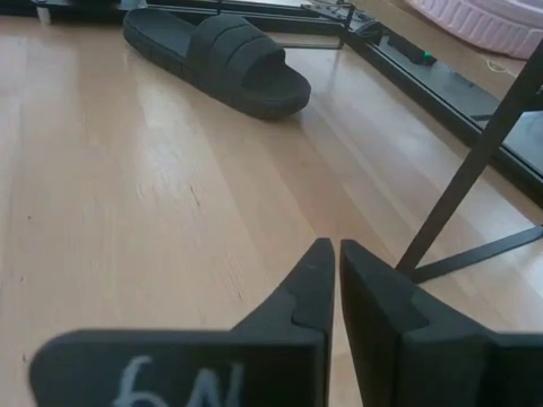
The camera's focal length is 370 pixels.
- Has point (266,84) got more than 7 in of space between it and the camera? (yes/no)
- Yes
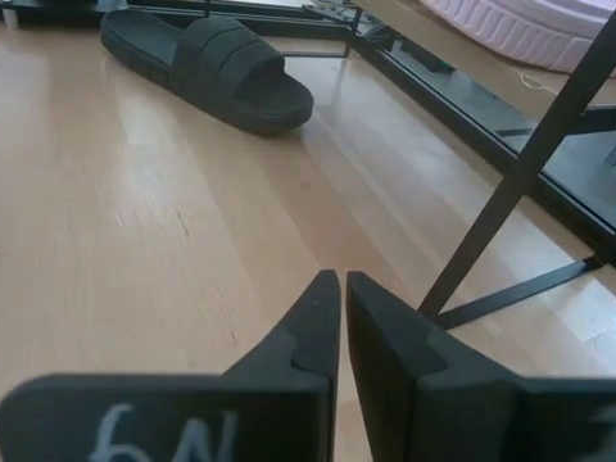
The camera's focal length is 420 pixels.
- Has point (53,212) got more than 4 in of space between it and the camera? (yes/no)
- Yes
